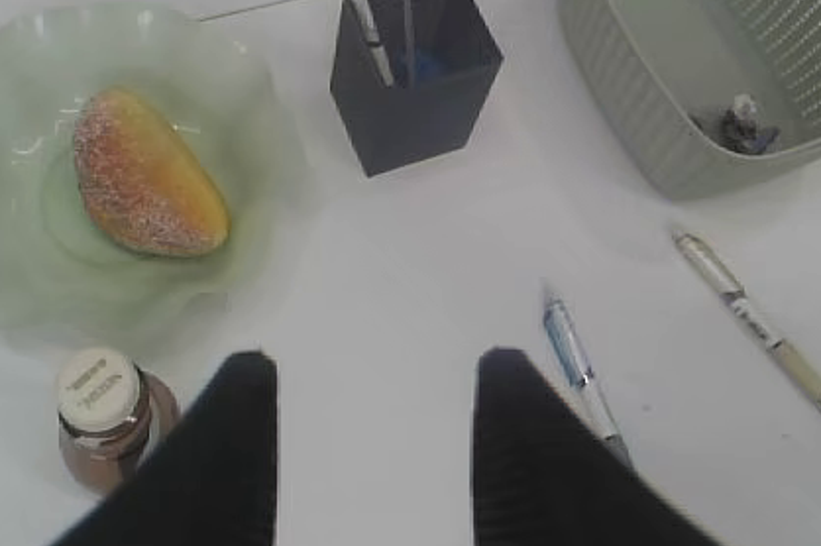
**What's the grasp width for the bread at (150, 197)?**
6.8 cm

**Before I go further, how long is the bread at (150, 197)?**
11.0 cm

